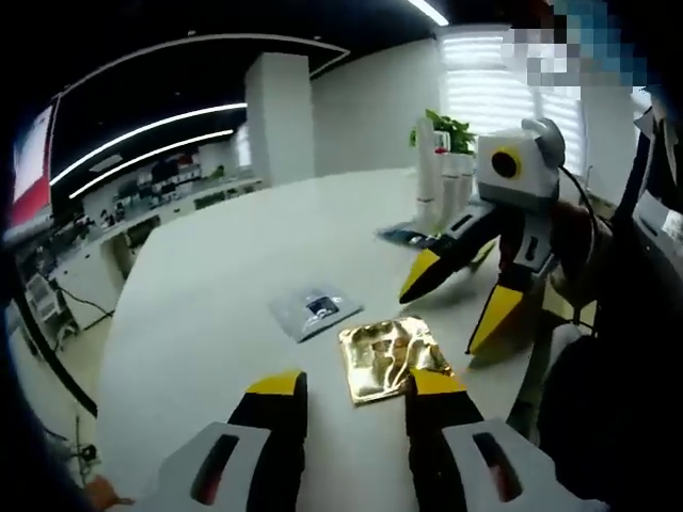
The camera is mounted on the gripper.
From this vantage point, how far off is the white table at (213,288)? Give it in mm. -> approximately 232 millimetres
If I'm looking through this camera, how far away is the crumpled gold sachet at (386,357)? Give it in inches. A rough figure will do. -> approximately 5 inches
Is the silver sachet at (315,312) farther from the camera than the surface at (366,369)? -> yes
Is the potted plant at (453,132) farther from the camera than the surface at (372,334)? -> yes
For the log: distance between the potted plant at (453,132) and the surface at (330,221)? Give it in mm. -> approximately 954 millimetres
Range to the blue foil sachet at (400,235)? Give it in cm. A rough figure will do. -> approximately 31 centimetres
